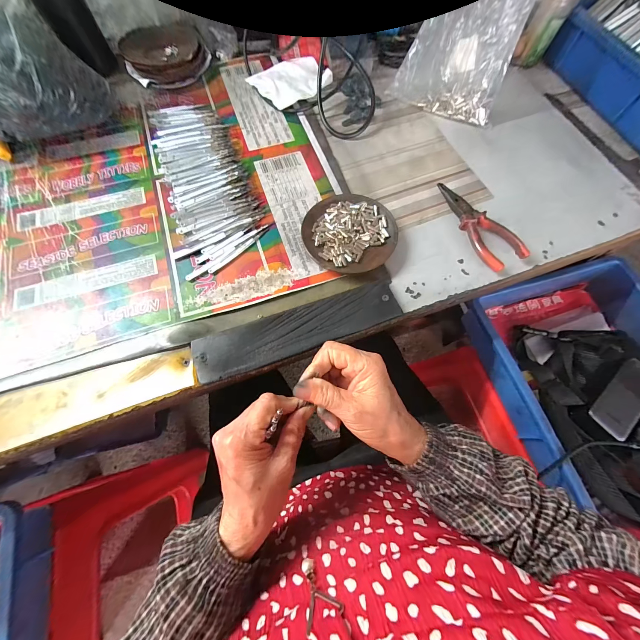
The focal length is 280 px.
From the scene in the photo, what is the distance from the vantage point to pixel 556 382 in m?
0.422

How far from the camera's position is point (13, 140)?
360mm

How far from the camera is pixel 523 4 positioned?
13.93 inches

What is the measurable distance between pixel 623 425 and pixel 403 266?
0.392m

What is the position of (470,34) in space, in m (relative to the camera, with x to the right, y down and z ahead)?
(0.218, -0.412, 0.399)

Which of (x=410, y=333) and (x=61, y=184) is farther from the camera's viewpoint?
(x=410, y=333)

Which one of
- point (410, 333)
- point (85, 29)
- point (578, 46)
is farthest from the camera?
point (410, 333)

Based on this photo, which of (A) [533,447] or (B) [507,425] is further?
(B) [507,425]

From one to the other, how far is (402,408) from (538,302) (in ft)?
1.490

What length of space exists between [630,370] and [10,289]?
82.8 cm

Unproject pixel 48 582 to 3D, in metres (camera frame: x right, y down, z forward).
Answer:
(-0.339, 0.327, 0.345)

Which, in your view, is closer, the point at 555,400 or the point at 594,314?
the point at 555,400

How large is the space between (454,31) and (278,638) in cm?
71.8

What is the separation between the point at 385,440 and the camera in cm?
22.9

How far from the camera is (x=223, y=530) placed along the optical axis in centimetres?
21.5

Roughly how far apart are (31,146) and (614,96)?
2.887 feet

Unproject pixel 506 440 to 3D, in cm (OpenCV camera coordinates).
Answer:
(30.6, 19.8, 45.4)

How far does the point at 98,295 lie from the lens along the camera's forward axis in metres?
0.317

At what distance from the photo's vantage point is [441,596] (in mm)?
178

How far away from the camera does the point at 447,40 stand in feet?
1.371

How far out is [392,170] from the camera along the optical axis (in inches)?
15.90

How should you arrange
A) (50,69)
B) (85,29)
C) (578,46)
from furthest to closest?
(578,46), (85,29), (50,69)

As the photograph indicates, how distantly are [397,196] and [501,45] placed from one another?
249 millimetres
